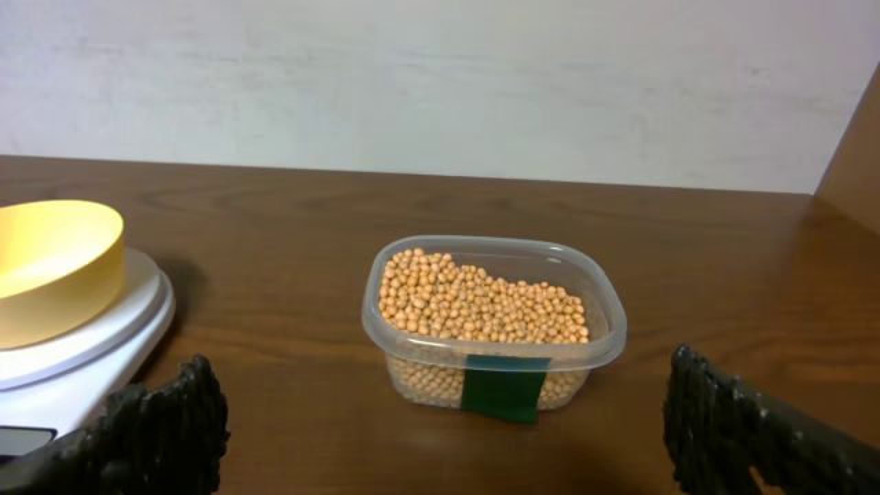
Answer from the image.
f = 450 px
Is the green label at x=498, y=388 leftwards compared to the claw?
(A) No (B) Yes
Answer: (A)
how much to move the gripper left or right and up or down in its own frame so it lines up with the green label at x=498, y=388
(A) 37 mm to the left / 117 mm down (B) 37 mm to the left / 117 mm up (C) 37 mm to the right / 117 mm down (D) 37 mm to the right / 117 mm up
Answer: (C)
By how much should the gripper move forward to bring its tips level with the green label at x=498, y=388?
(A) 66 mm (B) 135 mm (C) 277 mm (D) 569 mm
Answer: (B)
